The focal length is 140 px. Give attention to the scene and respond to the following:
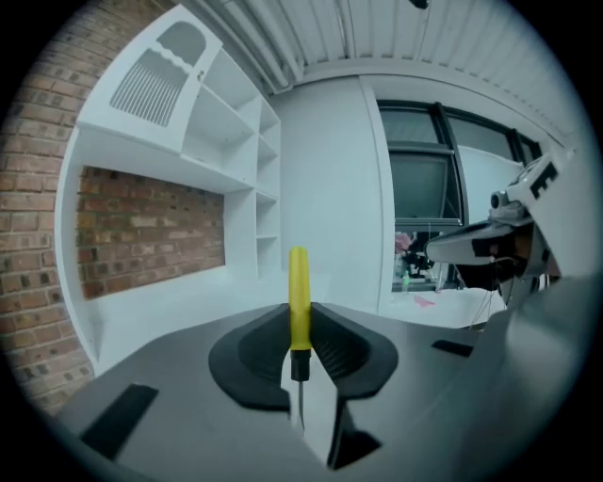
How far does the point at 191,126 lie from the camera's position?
0.481 metres

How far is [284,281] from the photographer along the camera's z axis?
759mm

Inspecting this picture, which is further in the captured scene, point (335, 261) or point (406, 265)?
point (406, 265)

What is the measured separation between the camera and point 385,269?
1024 millimetres

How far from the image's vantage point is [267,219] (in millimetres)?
958

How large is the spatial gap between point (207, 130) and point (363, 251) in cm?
128.5

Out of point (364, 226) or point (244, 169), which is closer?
point (244, 169)

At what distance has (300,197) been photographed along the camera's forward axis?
1163mm

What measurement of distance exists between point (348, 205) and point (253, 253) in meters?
0.793

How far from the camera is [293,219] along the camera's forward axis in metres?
1.185

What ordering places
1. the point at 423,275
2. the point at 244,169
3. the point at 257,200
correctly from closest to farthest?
1. the point at 244,169
2. the point at 257,200
3. the point at 423,275

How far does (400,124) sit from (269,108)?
1.520m

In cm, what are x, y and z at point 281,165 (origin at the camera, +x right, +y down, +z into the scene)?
(-17.2, -65.5, 119.8)

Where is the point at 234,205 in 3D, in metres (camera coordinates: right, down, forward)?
(-0.358, -0.173, 0.721)

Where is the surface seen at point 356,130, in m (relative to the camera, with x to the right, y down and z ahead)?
(0.492, -0.939, 1.022)

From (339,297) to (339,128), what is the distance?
1471 mm

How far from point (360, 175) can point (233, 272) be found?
45.16 inches

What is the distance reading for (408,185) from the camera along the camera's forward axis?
120.8 centimetres

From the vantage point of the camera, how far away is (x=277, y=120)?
881mm

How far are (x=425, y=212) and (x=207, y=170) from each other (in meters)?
1.788

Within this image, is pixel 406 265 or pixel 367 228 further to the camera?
pixel 406 265

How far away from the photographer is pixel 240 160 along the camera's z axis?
680 millimetres

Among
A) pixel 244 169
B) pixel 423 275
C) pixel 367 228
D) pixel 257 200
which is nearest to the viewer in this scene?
pixel 244 169
